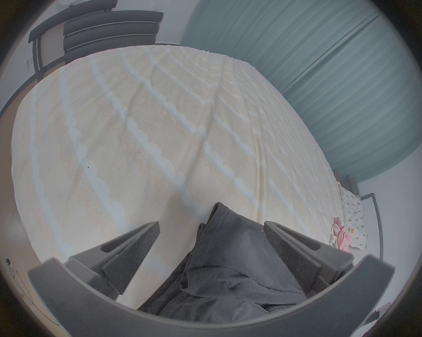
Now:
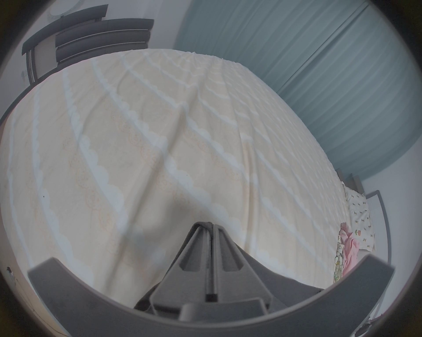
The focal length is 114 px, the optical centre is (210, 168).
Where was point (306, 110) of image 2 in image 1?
[308, 111]
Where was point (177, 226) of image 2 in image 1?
[213, 190]
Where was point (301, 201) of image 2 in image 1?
[298, 188]
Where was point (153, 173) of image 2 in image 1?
[195, 152]
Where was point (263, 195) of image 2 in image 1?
[269, 177]
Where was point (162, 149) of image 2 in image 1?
[200, 134]
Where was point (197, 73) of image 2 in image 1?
[214, 72]
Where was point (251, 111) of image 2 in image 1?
[259, 110]
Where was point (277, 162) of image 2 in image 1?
[280, 154]
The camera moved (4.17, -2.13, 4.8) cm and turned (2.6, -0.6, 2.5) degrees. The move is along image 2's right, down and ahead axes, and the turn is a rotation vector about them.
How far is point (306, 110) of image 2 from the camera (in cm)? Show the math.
Match in image 1: (308, 111)
Lens distortion: too large to triangulate
Depth ≈ 90.9 cm
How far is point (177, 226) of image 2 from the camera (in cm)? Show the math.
Match in image 1: (213, 190)
Lens distortion: too large to triangulate
Depth ≈ 10.7 cm
